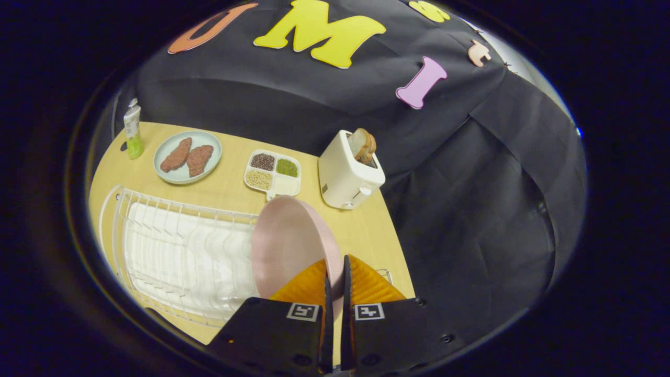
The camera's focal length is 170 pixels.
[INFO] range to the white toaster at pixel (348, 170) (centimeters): 43
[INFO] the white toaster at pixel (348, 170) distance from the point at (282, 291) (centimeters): 37
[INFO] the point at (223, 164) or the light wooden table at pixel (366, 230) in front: point at (223, 164)
